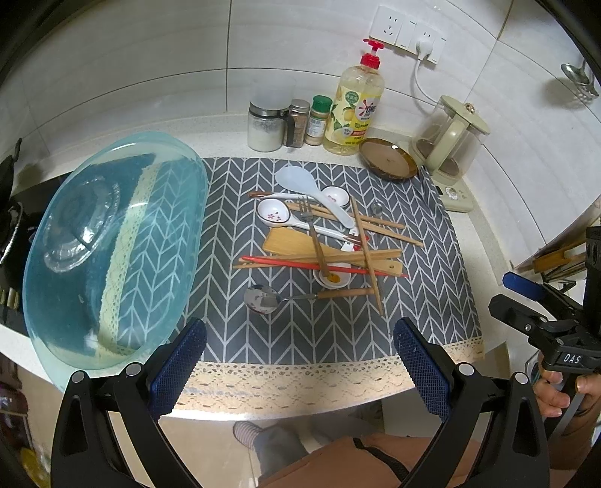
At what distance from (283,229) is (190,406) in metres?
0.28

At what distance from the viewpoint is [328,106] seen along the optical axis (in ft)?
1.30

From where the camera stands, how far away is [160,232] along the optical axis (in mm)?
310

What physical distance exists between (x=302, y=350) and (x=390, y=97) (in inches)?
21.74

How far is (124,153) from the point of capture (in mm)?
256

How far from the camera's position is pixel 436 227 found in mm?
422

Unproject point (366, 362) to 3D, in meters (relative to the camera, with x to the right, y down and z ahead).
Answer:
(0.087, 0.143, 0.275)

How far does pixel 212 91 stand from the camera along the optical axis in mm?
376

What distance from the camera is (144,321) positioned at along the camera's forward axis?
0.25m

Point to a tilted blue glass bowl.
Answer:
(113, 255)

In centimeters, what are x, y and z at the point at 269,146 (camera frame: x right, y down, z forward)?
(-6.3, -21.9, 43.2)

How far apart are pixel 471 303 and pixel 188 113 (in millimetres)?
710

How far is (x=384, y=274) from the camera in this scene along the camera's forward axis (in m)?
0.32

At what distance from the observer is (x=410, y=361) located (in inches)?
3.41

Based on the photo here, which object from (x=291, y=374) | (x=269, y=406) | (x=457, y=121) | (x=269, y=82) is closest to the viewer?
(x=269, y=406)

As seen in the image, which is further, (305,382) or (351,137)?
(351,137)

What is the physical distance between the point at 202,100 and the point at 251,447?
1128mm

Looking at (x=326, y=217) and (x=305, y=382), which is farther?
(x=326, y=217)
